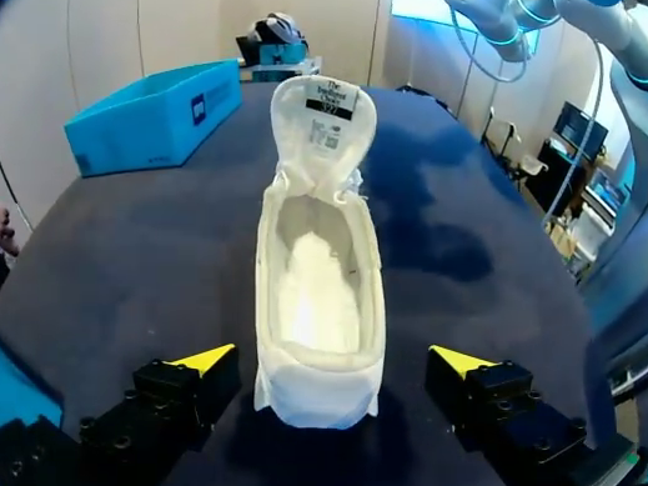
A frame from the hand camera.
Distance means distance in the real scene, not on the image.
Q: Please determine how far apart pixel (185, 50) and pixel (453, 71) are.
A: 235 centimeters.
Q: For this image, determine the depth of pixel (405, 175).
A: 41 centimeters.
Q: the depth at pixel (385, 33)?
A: 159 centimeters.
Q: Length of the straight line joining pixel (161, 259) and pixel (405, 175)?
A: 37 centimeters.
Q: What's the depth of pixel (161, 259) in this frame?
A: 26 centimeters.
